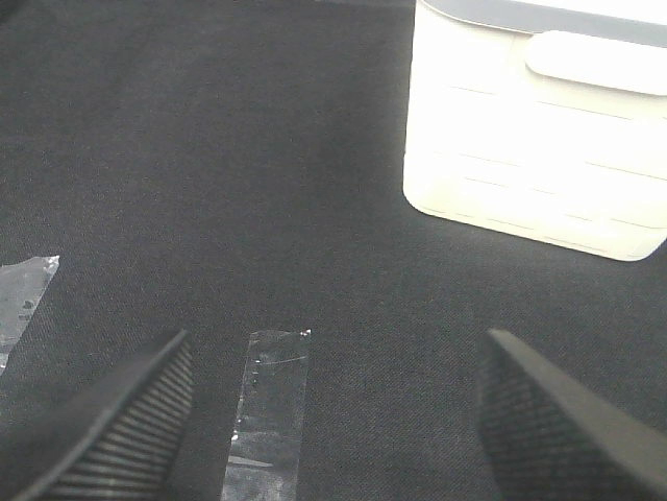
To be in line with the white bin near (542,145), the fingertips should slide 0.15 m right.
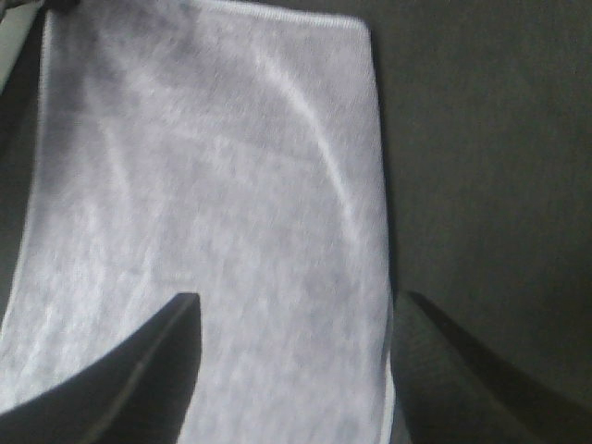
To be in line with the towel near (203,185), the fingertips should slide 0.06 m left.
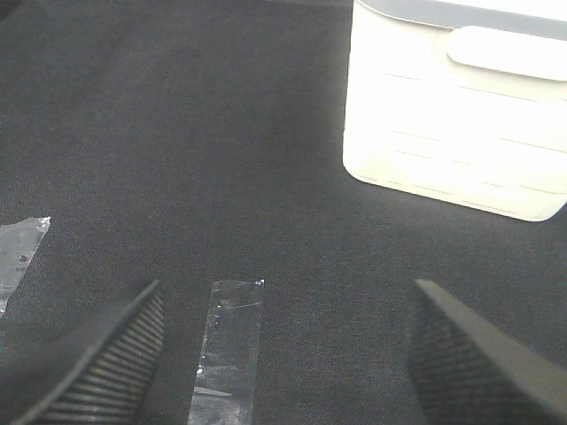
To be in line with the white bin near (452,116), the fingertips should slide 0.14 m right.
